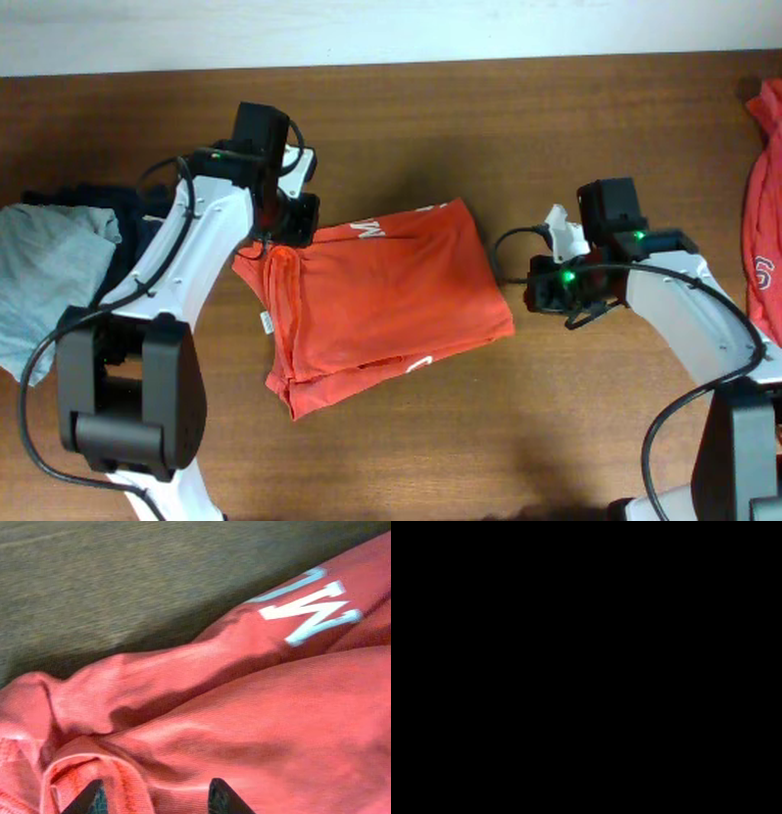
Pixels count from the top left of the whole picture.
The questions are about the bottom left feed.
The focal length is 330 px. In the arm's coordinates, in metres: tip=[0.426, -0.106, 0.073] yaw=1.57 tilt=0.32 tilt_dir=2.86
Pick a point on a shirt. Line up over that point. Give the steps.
Shirt: pixel (292, 719)
Going straight down, the gripper lands at: (146, 729)
Offset right in the image ≈ 0.074 m
Offset up in the image ≈ 0.003 m
Image right, in the arm's axes = (cos(yaw), sin(yaw)) = (cos(1.57), sin(1.57)) = (0.001, 1.000)
Image up, in the arm's axes = (-sin(yaw), cos(yaw)) = (-1.000, 0.001)
Move = offset right × image right + offset up × image up = 0.074 × (0.001, 1.000) + 0.003 × (-1.000, 0.001) = (-0.003, 0.074) m
Goal = tip + move = (0.426, -0.106) + (-0.003, 0.074) = (0.423, -0.032) m
Length of the move = √((-0.003)² + 0.074²) = 0.074 m
Lined up already (within 0.02 m)? 0.074 ≥ 0.02, so no
